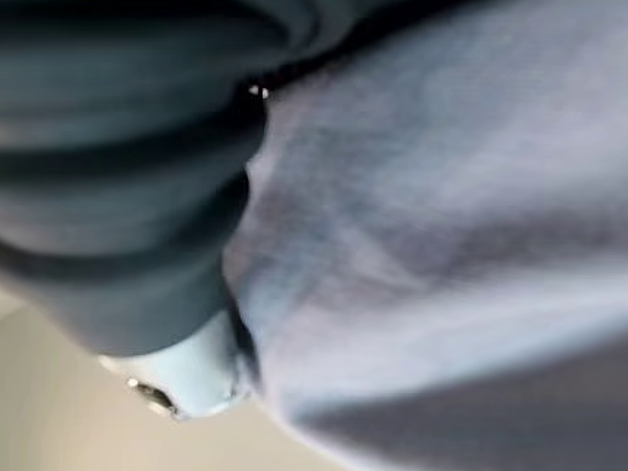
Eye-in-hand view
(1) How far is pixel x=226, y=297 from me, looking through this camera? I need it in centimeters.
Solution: 11.7 centimeters.
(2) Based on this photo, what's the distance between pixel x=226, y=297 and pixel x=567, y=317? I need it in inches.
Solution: 3.1 inches.
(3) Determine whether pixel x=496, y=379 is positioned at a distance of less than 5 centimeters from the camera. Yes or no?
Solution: No.
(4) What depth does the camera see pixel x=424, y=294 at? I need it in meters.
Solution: 0.097 meters.
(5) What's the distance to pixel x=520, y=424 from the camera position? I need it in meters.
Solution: 0.102 meters.
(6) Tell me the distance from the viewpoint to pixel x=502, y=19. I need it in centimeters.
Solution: 8.7 centimeters.
